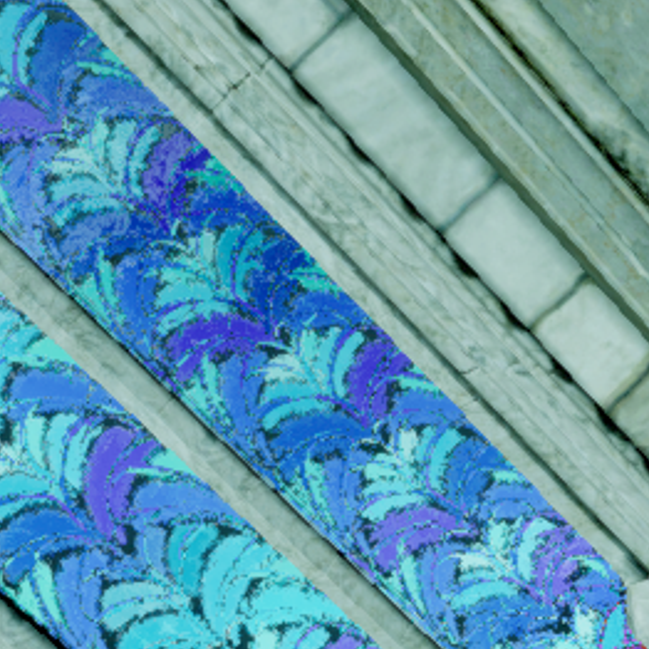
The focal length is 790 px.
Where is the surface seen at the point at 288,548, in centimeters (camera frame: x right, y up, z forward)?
(-10, -69, 285)

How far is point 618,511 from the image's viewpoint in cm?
269

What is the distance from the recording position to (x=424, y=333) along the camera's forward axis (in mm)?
2590

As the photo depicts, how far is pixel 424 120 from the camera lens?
2050 mm

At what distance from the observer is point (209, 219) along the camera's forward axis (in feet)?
34.3

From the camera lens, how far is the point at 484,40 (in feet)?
5.51

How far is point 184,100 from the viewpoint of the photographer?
237 cm

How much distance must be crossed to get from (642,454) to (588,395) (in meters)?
0.25

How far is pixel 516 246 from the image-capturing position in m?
2.17

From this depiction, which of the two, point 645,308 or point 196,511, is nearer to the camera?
point 645,308

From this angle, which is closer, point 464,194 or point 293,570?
point 464,194

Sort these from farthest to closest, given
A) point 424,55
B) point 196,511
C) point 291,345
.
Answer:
point 291,345
point 196,511
point 424,55

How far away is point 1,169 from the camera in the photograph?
273 inches

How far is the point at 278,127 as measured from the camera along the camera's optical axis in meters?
2.19

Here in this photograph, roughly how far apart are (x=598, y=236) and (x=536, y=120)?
1.12 feet

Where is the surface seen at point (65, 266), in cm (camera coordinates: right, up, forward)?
(-212, 56, 695)

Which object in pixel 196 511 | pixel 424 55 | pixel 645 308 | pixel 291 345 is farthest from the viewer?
pixel 291 345

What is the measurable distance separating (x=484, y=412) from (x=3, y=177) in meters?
5.57

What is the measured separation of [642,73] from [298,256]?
914cm

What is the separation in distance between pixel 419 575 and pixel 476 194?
1077 cm

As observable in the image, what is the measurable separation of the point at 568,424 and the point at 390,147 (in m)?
1.06

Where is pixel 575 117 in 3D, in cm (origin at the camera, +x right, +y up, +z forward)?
(57, 47, 169)

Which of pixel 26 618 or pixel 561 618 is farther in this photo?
pixel 561 618
